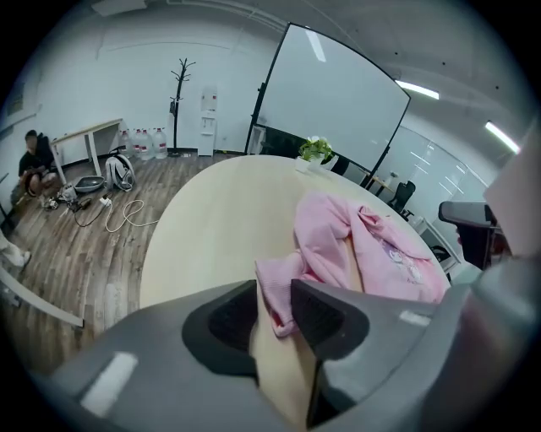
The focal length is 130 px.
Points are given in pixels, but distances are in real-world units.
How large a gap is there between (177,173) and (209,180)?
1.850 meters

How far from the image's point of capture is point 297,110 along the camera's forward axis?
76.8cm

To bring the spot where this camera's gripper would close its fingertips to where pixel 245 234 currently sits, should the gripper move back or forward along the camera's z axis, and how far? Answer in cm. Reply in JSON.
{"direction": "forward", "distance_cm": 4.9}

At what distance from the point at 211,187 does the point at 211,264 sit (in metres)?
0.150

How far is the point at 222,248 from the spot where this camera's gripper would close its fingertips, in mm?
70

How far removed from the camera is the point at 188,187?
195mm

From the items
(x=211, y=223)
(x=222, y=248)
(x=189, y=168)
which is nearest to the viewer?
(x=222, y=248)

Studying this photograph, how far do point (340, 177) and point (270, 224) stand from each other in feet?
2.131

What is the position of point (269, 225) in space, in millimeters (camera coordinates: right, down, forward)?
(-4, 10, 184)

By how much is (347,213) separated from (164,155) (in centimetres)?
279.6

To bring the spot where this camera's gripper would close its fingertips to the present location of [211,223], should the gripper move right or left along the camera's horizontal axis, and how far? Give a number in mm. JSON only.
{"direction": "left", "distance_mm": 86}

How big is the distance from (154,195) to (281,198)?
1.565 meters

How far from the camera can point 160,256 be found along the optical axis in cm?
10.2

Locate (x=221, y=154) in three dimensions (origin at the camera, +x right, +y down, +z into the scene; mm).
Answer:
(-1081, -1358, 2435)

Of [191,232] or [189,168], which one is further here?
[189,168]

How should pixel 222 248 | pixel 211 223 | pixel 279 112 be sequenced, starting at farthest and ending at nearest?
pixel 279 112, pixel 211 223, pixel 222 248

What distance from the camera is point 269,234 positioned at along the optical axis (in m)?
0.171

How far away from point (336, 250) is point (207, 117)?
2712mm

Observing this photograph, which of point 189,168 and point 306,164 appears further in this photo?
point 189,168

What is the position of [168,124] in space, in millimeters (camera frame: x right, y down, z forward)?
(-1807, -1654, 1555)

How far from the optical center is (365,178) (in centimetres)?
230.4

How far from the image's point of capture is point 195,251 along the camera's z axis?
0.396 feet

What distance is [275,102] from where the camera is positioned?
73.7cm

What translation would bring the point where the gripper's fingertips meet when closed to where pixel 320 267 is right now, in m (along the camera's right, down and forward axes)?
(0.042, -0.002, 0.013)

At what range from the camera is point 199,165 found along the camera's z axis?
1829mm

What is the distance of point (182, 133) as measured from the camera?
70.60 inches
